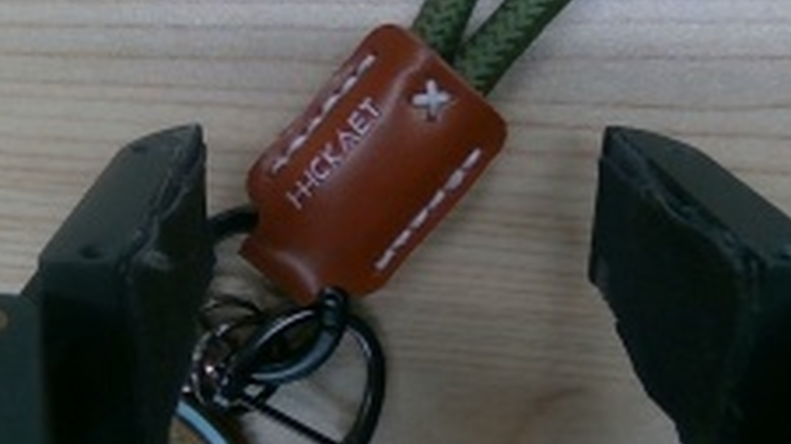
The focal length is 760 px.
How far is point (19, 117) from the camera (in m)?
0.12
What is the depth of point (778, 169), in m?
0.11
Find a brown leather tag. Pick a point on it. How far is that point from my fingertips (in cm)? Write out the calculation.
Where the fingertips would meet: at (401, 183), depth ≈ 11.2 cm
Brown leather tag: at (365, 169), depth ≈ 10.3 cm
Ahead = object depth - fingertip depth = 10.3 - 11.2 = -0.9 cm
Right of the fingertips ≈ -0.6 cm
Down from the fingertips ≈ -0.2 cm
Distance = sqrt(ahead^2 + right^2 + down^2) = sqrt((-0.9)^2 + (-0.6)^2 + (-0.2)^2) = 1.1 cm
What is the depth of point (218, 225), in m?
0.11
